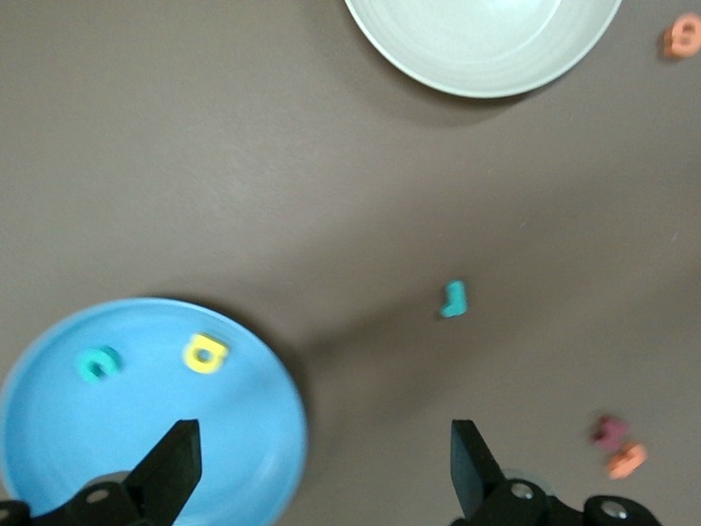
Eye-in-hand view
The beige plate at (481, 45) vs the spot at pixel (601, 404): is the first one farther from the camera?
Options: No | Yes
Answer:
No
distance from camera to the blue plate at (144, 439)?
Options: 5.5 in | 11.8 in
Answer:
11.8 in
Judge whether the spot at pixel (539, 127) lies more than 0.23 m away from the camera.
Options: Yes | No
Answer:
Yes
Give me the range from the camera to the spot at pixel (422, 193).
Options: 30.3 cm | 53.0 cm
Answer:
30.3 cm
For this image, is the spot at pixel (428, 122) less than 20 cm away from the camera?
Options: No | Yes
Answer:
No
